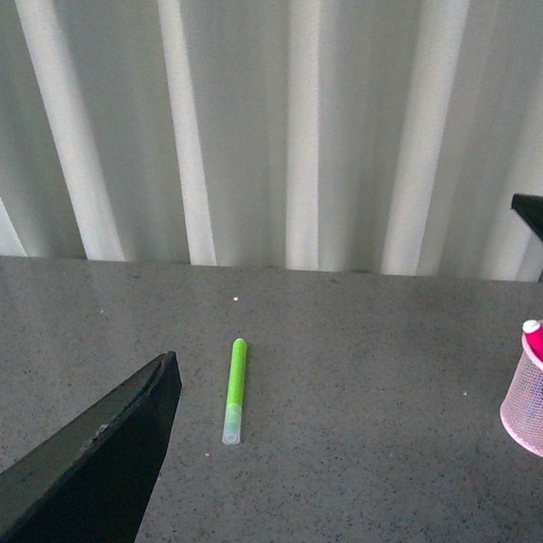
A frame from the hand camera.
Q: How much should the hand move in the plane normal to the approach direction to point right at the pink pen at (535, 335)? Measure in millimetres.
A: right: 186, down: 176
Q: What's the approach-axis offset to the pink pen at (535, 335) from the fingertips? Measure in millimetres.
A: 244
